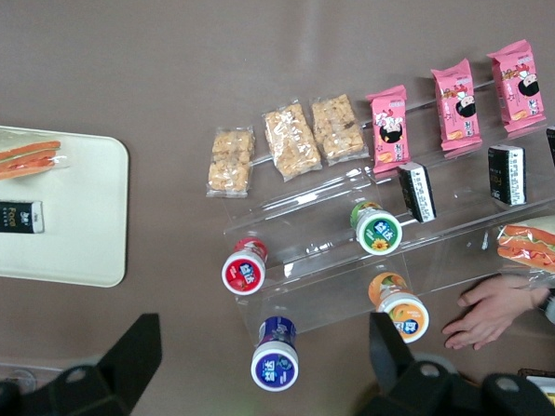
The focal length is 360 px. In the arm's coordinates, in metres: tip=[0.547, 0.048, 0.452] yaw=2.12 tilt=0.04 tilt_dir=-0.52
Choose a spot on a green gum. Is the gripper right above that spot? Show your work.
Green gum: pixel (377, 230)
Going straight down, the gripper lands at: (296, 184)
Gap right in the picture ≈ 0.106 m
Gap up in the picture ≈ -0.040 m
Picture right, in the arm's axes = (cos(yaw), sin(yaw)) = (cos(2.12), sin(2.12)) = (-0.522, 0.853)
Picture up, in the arm's axes = (-sin(yaw), cos(yaw)) = (-0.853, -0.522)
Move = gap right × picture right + gap up × picture up = 0.106 × (-0.522, 0.853) + (-0.040) × (-0.853, -0.522) = (-0.021, 0.111) m
New position = tip + move = (0.547, 0.048) + (-0.021, 0.111) = (0.526, 0.159) m
Distance to move = √((-0.021)² + 0.111²) = 0.113 m
Lined up (within 0.02 m)? 0.113 ≥ 0.02, so no
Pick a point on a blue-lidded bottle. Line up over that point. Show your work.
Blue-lidded bottle: pixel (275, 363)
Going straight down, the gripper lands at: (296, 184)
Gap right in the picture ≈ -0.022 m
Gap up in the picture ≈ -0.178 m
Picture right, in the arm's axes = (cos(yaw), sin(yaw)) = (cos(2.12), sin(2.12)) = (-0.522, 0.853)
Picture up, in the arm's axes = (-sin(yaw), cos(yaw)) = (-0.853, -0.522)
Move = gap right × picture right + gap up × picture up = -0.022 × (-0.522, 0.853) + (-0.178) × (-0.853, -0.522) = (0.163, 0.074) m
New position = tip + move = (0.547, 0.048) + (0.163, 0.074) = (0.710, 0.122) m
Distance to move = √(0.163² + 0.074²) = 0.179 m
Lined up before moving (within 0.02 m)? 0.179 ≥ 0.02, so no
